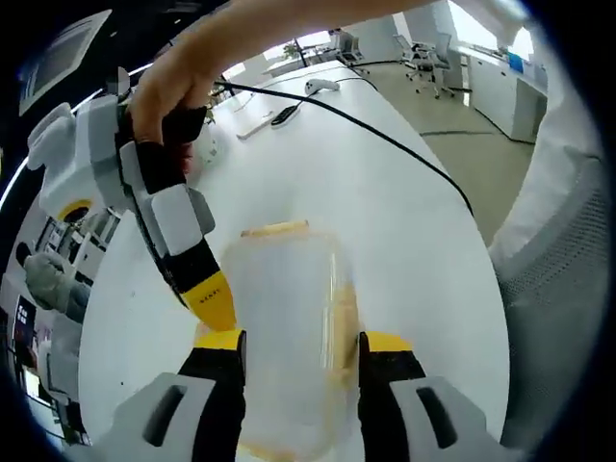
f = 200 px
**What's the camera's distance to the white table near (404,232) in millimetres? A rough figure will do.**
207 millimetres

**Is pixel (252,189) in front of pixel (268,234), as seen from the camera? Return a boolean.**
false

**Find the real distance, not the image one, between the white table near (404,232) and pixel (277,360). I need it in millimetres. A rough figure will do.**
190 millimetres

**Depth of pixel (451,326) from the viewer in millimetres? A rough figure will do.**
136 millimetres

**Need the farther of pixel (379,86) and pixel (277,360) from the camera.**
pixel (379,86)

